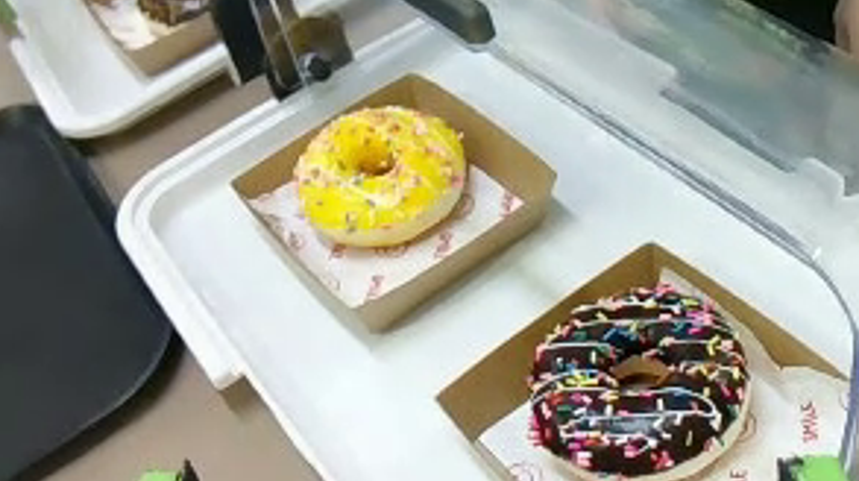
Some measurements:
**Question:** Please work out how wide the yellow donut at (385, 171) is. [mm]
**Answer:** Just about 93 millimetres.

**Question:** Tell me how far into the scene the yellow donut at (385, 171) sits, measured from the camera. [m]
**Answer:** Roughly 0.582 metres.

